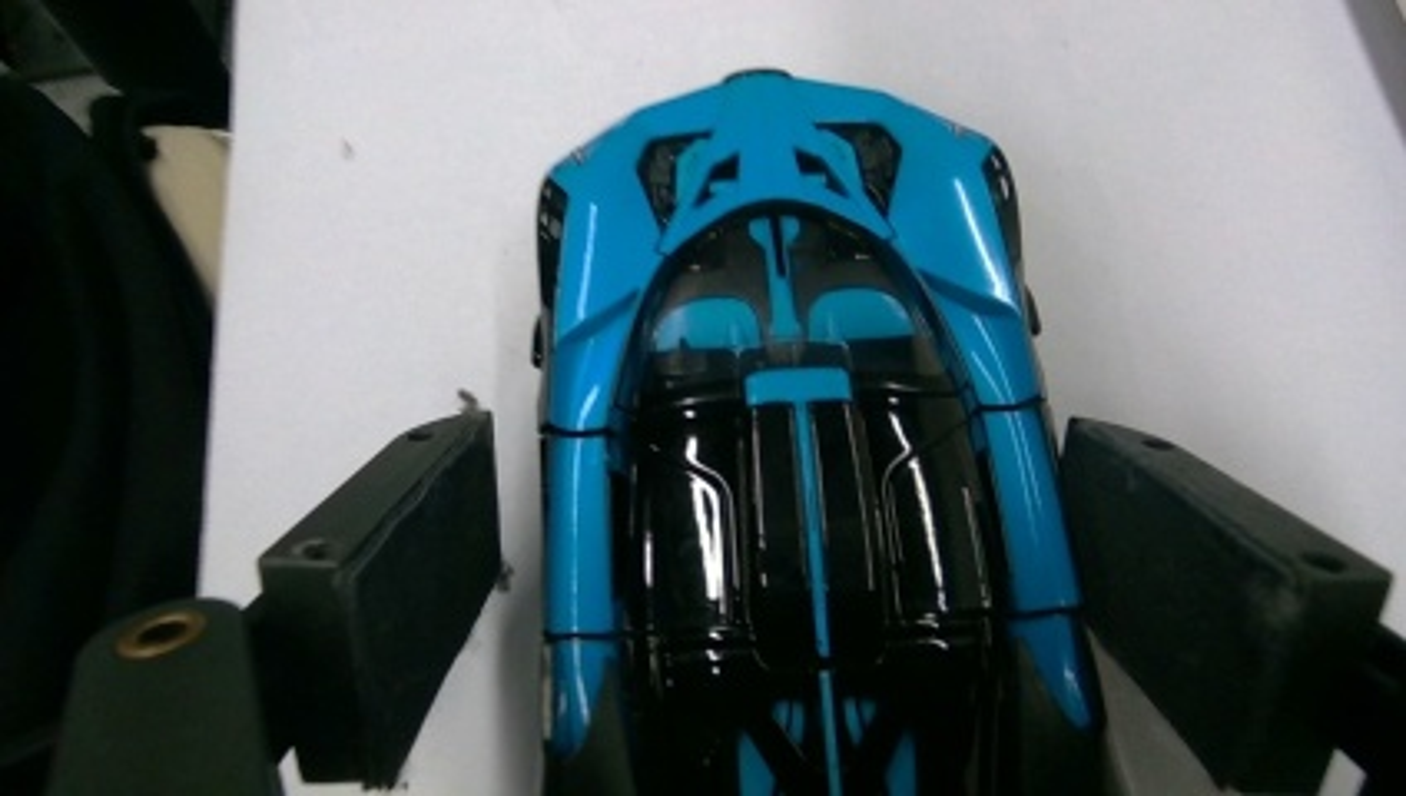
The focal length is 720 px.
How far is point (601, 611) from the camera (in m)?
0.071
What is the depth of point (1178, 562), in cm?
6.7
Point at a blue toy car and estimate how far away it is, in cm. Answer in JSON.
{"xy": [817, 631], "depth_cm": 6.4}
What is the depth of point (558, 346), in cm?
9.5
